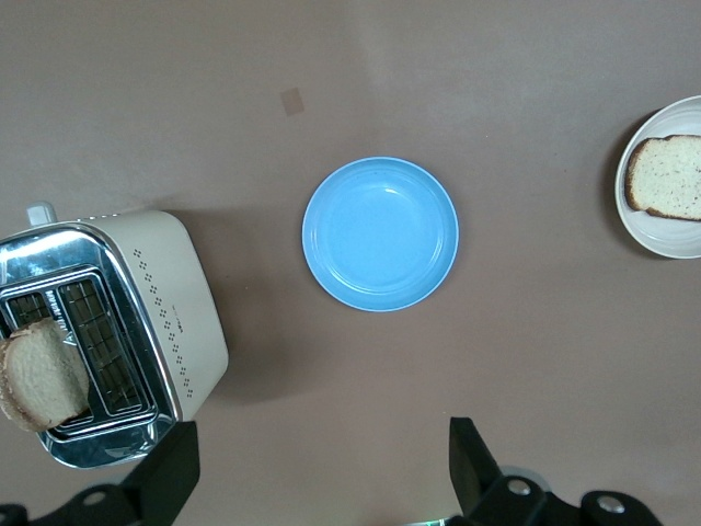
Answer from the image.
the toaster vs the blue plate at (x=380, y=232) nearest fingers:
the toaster
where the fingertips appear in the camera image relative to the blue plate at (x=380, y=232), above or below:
below
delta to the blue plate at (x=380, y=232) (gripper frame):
4 centimetres right / 7 centimetres up / 40 centimetres forward
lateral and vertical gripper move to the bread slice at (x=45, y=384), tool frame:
28 centimetres left / 7 centimetres down
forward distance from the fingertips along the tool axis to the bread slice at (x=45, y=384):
23 centimetres
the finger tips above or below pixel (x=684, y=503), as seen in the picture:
above
